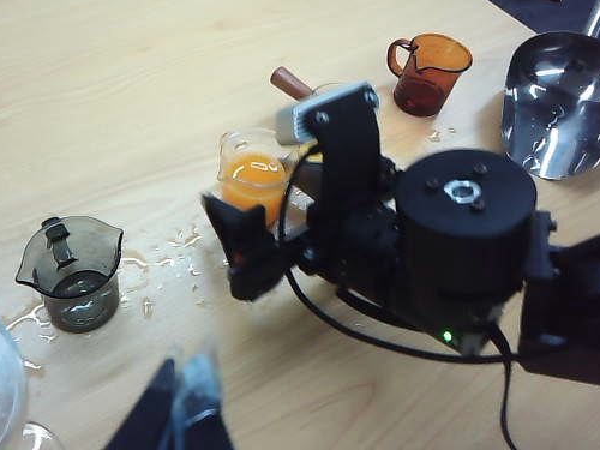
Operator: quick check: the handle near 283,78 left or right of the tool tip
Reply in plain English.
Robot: From what I can see, right.
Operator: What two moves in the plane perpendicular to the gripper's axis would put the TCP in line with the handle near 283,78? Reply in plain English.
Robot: Move the gripper 51 millimetres right and 94 millimetres down.
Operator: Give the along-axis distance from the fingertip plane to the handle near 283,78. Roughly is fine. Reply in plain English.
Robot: The handle near 283,78 is 409 millimetres ahead.
